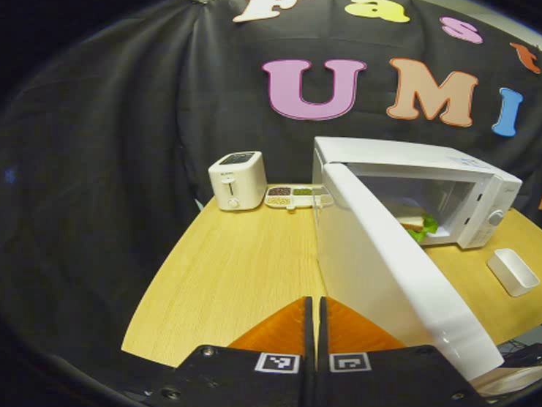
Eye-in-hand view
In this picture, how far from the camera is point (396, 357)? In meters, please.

0.058 m

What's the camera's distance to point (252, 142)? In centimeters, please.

77.5 cm

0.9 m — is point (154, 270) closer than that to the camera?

yep

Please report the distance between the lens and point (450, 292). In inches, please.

3.7 in

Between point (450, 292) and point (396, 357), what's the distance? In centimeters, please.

6.7 cm

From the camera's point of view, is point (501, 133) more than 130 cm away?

nope

